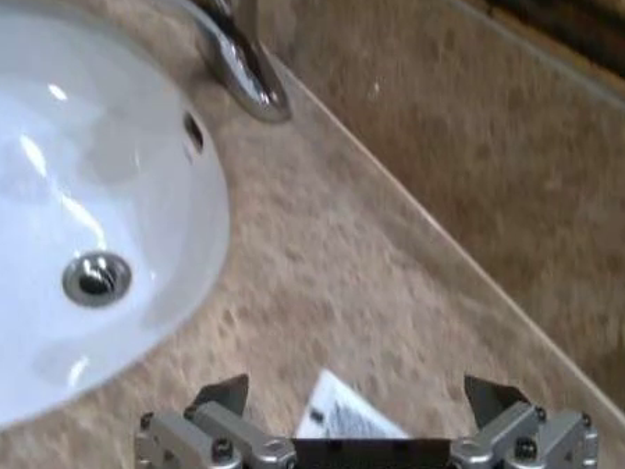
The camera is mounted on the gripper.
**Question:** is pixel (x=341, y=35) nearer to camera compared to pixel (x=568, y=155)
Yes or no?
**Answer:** No

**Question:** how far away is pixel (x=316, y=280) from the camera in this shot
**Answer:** Around 293 mm

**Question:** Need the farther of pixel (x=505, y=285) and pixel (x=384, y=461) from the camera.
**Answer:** Pixel (x=505, y=285)

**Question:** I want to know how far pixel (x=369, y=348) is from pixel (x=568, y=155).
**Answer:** Around 157 mm

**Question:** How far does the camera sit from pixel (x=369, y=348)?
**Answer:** Around 265 mm

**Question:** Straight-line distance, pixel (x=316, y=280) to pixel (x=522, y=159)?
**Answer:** Around 155 mm

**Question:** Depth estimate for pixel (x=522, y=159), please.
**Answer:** Around 304 mm

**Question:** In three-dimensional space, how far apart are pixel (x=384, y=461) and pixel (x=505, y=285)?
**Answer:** Around 231 mm

